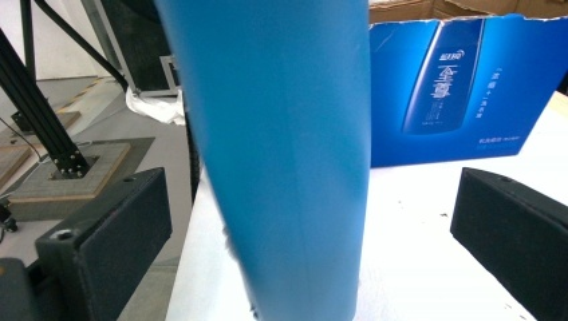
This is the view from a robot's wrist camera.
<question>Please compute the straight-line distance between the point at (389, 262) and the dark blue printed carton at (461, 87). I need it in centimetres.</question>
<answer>Roughly 18.7 cm in a straight line.</answer>
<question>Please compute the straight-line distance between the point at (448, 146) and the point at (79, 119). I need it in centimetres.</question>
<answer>Roughly 247.3 cm in a straight line.</answer>
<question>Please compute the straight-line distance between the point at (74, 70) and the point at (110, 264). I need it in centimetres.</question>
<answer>Roughly 367.1 cm in a straight line.</answer>
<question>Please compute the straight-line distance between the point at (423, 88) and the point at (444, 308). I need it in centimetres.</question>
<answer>Roughly 19.7 cm in a straight line.</answer>
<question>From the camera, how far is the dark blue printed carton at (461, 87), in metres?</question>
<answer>Roughly 0.288 m from the viewpoint.</answer>
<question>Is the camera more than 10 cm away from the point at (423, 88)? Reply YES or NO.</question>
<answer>YES</answer>
